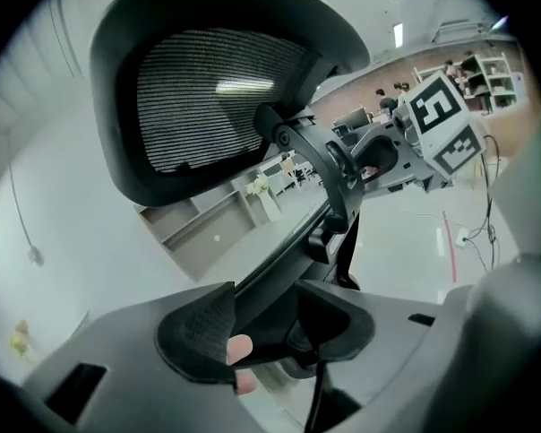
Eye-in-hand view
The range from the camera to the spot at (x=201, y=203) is 82 cm.
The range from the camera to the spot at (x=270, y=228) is 95 cm.
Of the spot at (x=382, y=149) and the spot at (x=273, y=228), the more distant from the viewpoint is the spot at (x=273, y=228).
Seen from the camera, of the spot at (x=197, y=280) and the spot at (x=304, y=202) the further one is the spot at (x=304, y=202).
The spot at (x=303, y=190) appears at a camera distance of 383 cm.
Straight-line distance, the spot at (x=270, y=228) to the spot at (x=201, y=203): 50 cm.
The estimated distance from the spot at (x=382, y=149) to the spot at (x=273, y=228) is 80 cm.
